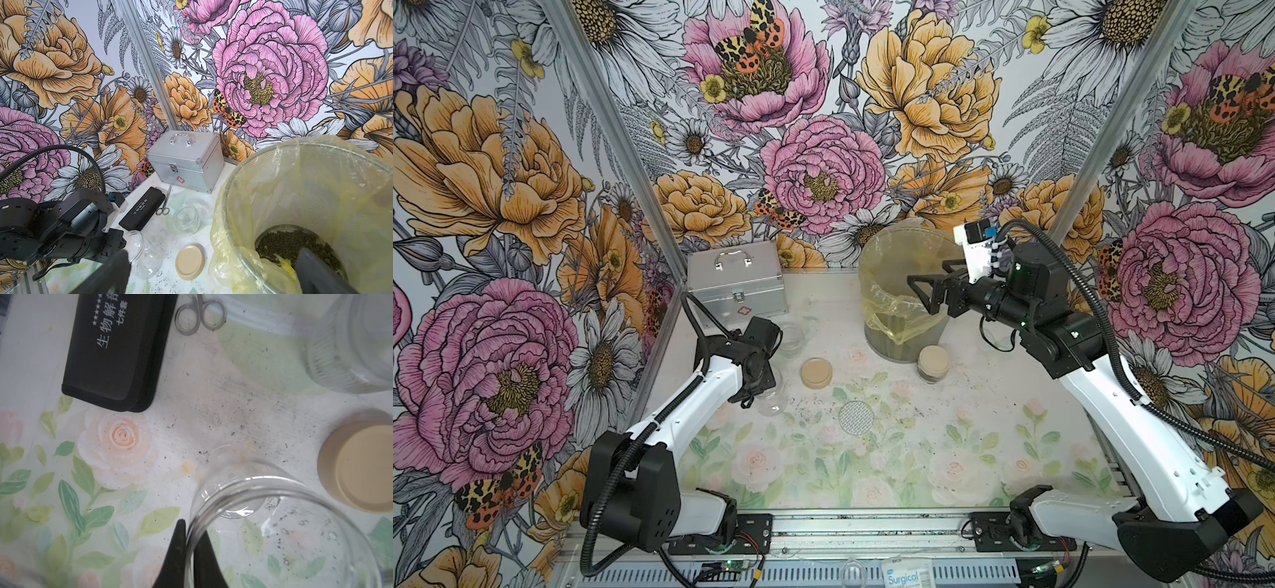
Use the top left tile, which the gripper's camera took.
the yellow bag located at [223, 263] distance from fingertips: 5.6 in
